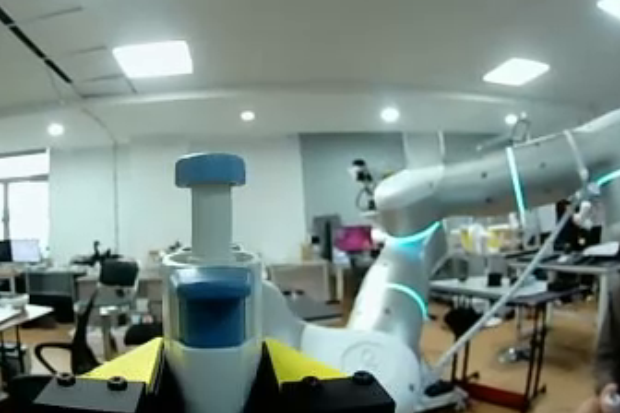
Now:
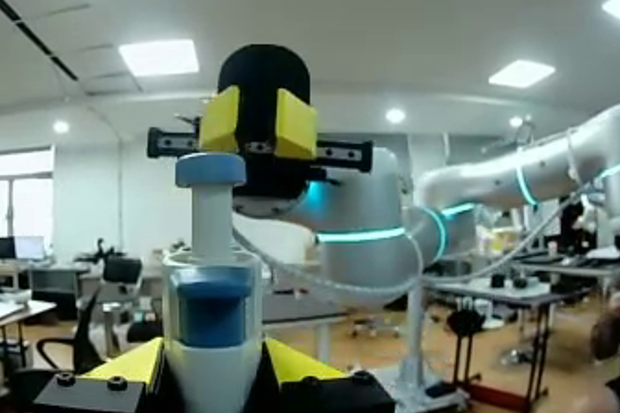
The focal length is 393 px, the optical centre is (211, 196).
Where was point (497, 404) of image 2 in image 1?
[495, 402]
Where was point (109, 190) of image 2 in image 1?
[105, 192]
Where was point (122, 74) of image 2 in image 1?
[116, 76]
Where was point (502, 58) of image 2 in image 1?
[497, 56]
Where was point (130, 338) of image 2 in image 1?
[127, 341]
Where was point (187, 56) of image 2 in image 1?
[181, 57]
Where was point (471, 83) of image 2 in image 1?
[465, 82]
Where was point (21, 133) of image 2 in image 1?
[15, 136]
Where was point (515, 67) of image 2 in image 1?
[510, 65]
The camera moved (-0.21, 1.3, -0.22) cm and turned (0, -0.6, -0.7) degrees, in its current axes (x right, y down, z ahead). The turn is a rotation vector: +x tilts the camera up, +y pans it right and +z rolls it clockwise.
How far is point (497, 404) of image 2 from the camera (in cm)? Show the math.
Match in image 1: (495, 402)
Lens distortion: too large to triangulate
Depth by eye ~ 167.1 cm
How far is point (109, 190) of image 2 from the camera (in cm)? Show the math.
Match in image 1: (105, 192)
Lens distortion: small
With the camera's turn undone = (105, 192) rotated by (0, 0.6, 0.7) degrees = (109, 191)
Disparity in y = 191 - 190 = 1 px, too small to triangulate
Depth by eye ~ 526.3 cm
